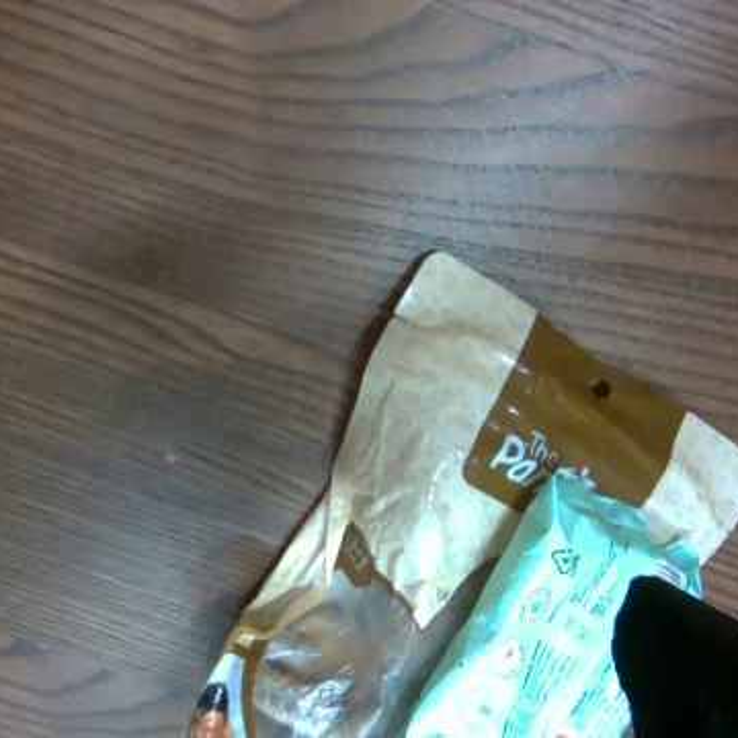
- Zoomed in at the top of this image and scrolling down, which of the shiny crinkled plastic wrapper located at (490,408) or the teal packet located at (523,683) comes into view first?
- The shiny crinkled plastic wrapper.
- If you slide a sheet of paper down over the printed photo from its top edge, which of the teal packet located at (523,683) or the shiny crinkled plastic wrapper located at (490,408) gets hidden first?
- The shiny crinkled plastic wrapper.
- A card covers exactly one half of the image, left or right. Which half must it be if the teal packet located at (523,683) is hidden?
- Right.
